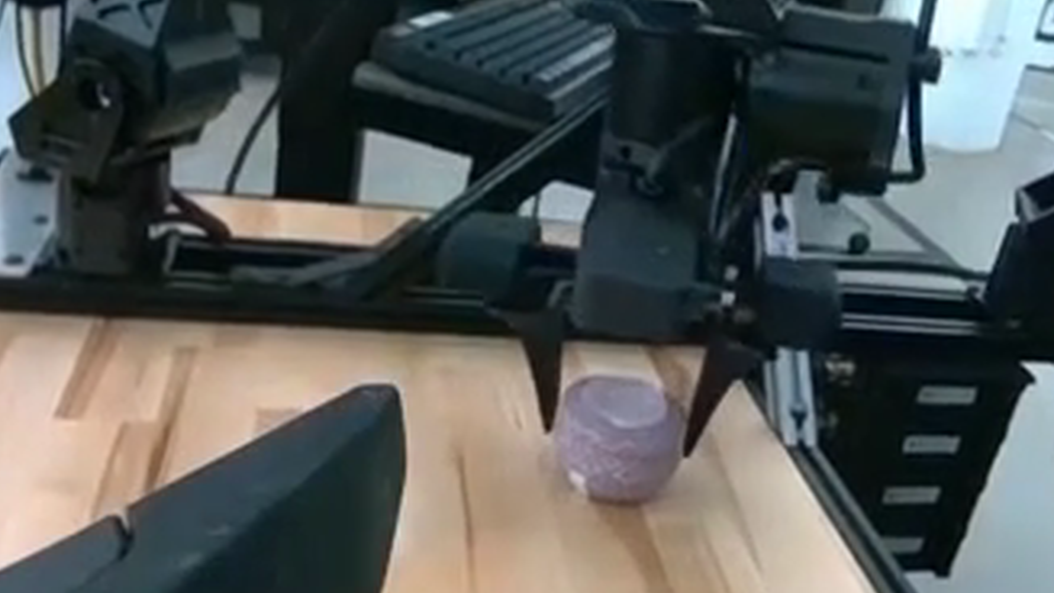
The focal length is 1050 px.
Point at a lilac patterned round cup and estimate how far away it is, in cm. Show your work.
Pixel: (620, 427)
Edge pixels: (556, 439), (681, 439)
Apparent size = 681 − 556 = 125 px
Physical size ≈ 6.0 cm
Depth = focal length × physical size / apparent size = 1050 × 6.0 / 125 = 50.4 cm
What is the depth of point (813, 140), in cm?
44.8
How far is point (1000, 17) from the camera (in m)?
3.888
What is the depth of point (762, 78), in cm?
44.3
